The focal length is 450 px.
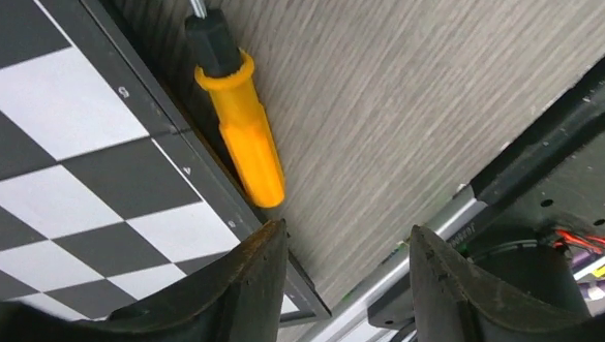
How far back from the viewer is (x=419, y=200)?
21.7cm

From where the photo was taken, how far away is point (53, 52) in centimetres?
13.4

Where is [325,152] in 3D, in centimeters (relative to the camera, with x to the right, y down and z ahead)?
(1.0, -0.8, 19.2)

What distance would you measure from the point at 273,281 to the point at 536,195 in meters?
0.15

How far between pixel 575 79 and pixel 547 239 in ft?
0.30

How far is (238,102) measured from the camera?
0.498 feet

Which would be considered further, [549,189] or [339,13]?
[549,189]

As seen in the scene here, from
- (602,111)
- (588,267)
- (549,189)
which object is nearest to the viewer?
(602,111)

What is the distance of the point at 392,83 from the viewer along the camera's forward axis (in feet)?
0.54

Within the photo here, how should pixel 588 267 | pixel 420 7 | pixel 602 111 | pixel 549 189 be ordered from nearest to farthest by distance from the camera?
pixel 420 7, pixel 602 111, pixel 549 189, pixel 588 267

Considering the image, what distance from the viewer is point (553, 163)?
192 millimetres

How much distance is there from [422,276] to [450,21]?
0.286ft

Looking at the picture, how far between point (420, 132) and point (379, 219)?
61 mm

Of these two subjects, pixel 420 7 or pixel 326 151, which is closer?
pixel 420 7

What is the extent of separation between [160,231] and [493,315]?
0.16m

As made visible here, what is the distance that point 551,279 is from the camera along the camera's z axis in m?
0.20

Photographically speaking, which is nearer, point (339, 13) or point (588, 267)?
point (339, 13)

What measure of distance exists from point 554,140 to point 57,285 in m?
0.24

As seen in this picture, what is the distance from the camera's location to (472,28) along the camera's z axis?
0.15 meters

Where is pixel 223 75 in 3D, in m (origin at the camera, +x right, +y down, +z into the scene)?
(-0.024, -0.030, 0.143)

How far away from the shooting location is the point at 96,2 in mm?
123

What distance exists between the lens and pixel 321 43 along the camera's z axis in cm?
15.4

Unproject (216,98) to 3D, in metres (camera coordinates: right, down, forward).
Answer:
(-0.027, -0.024, 0.151)
